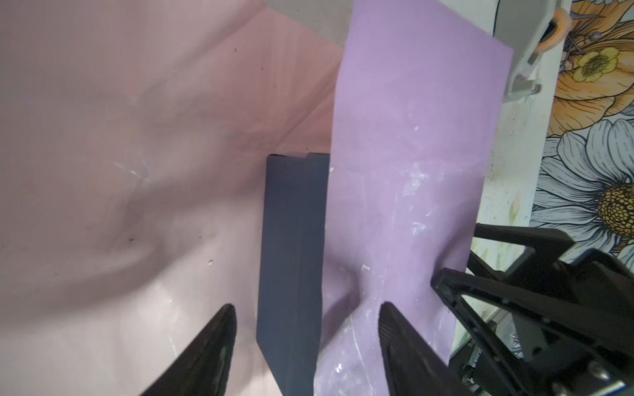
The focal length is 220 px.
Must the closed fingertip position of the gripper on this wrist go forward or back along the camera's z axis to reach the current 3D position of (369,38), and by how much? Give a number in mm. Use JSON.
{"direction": "back", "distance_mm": 18}

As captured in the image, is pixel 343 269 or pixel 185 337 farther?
pixel 185 337

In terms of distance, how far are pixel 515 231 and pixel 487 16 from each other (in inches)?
10.30

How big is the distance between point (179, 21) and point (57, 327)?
0.15 meters

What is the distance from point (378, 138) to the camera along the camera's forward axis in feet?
0.27

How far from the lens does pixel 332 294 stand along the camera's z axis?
0.318ft

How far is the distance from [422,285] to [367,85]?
0.374ft

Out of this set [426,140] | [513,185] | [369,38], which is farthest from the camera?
[513,185]

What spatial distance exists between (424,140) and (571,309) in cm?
10.5

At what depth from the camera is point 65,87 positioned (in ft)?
0.30

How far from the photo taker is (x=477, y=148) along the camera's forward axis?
0.12 meters

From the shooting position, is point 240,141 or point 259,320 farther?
point 259,320

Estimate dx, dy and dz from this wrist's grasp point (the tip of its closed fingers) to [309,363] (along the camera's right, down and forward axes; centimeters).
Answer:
(0.1, 2.6, 1.1)

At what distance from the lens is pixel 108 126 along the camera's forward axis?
102 millimetres

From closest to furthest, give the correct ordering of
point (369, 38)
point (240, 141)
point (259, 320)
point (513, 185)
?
point (369, 38) < point (240, 141) < point (259, 320) < point (513, 185)

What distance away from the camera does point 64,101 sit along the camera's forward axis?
9.3 cm

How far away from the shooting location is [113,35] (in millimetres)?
98

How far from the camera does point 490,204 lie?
0.37 m

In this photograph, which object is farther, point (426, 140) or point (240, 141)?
point (240, 141)

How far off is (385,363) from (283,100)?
141 mm

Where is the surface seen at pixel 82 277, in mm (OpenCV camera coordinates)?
(-108, 39, 105)

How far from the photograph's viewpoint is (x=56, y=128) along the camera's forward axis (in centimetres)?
9.3

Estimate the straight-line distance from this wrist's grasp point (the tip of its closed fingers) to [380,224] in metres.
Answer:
0.05

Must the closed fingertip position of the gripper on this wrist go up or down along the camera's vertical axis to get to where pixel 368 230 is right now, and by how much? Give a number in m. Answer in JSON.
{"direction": "up", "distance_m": 0.035}

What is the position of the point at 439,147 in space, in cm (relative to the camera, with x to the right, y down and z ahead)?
(5.9, -1.8, 10.2)

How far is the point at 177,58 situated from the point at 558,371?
0.796ft

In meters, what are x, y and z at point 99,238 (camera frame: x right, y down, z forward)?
(-0.100, 0.022, 0.107)
